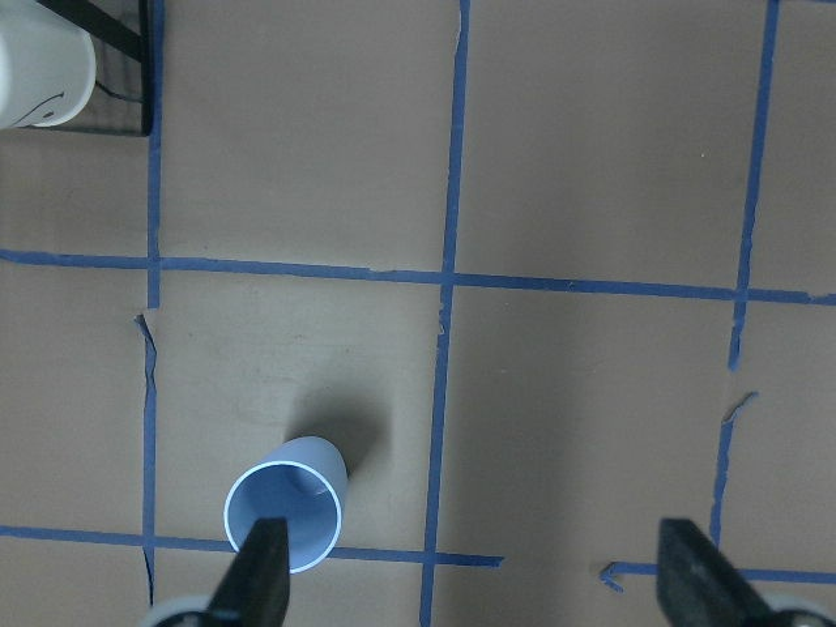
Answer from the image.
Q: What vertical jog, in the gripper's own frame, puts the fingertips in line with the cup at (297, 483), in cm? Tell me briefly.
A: It's 12.3 cm down.
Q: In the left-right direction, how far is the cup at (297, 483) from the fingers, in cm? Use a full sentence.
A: Seen from the wrist camera, the cup at (297, 483) is offset from the fingertips by 12.0 cm left.
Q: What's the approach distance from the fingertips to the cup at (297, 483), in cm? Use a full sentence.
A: The forward distance from the fingertips along the tool axis to the cup at (297, 483) is 33.7 cm.
